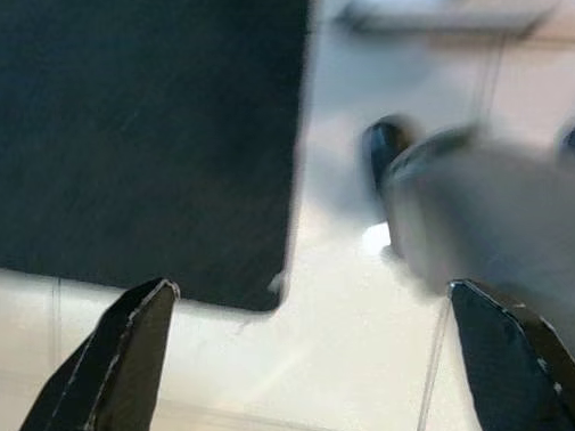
### Could you check if pixel [411, 102] is closer to the camera than 30 cm?
no

### Which sits closer to the camera, pixel [290, 420] or pixel [536, 13], in this frame?
pixel [536, 13]

### What's the depth to pixel [334, 347]? I need it in centimeters. Digits only.
63.7

### I'd like the distance from the camera to pixel [319, 302]. I need it in centimeters. Digits only.
62.6

